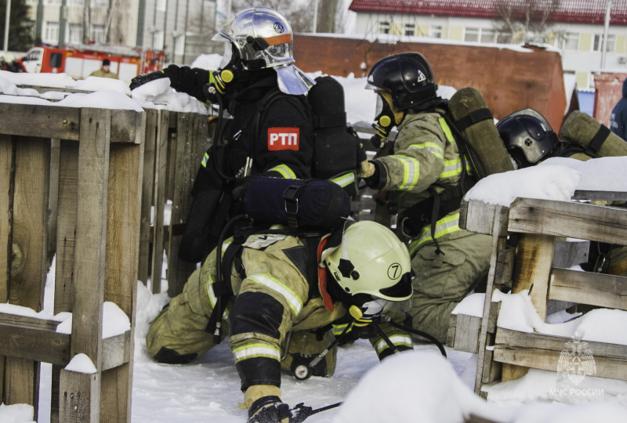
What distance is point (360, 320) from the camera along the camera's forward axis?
146 inches

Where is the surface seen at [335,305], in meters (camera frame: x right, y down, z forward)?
(0.12, 0.52, 3.83)

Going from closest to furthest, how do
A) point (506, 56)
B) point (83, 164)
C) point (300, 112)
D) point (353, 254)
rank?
point (83, 164) → point (353, 254) → point (300, 112) → point (506, 56)

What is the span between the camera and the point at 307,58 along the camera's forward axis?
1509cm

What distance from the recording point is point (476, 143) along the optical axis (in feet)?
16.1

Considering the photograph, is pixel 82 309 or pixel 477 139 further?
pixel 477 139

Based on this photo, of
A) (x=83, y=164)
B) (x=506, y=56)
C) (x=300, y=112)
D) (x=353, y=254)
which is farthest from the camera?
(x=506, y=56)

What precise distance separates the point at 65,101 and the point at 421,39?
46.1ft

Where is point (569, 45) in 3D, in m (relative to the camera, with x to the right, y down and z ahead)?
(14.20, -9.24, 38.88)

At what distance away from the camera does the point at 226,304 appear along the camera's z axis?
13.0 feet

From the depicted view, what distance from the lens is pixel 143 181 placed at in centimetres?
450

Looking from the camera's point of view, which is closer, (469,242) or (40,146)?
(40,146)

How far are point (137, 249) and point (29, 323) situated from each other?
49 centimetres

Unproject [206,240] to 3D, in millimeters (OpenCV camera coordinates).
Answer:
(-714, 191, 4676)

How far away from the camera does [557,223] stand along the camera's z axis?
8.84 feet

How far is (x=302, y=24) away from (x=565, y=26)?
45.9 ft

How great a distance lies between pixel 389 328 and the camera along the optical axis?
412cm

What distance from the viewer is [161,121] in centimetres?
461

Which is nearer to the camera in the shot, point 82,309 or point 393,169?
point 82,309

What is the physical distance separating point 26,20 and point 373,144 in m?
39.6

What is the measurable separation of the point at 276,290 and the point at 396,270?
0.61 m

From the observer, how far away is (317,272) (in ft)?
12.1

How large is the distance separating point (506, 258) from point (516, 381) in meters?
0.49
